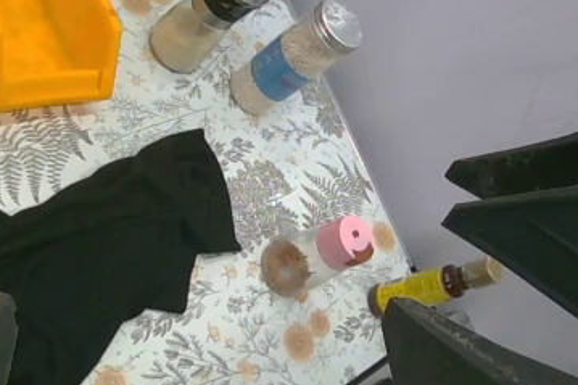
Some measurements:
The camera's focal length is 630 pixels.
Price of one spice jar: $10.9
How wide is the silver-lidded jar seen at (297, 57), for grasping purposes? (in mm)
54 millimetres

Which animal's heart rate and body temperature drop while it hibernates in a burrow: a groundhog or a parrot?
A groundhog hibernates in a burrow.

What's the biggest dimension of the silver-lidded jar seen at (297, 57)? (in mm)
around 157 millimetres

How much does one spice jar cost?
$10.9

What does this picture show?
A black cloth, an orange container and several jars and bottles are laid out, with dark gripper fingers reaching in from the right.

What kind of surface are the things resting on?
A white surface with a floral and fern pattern

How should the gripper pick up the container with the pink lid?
Gently, around its sides

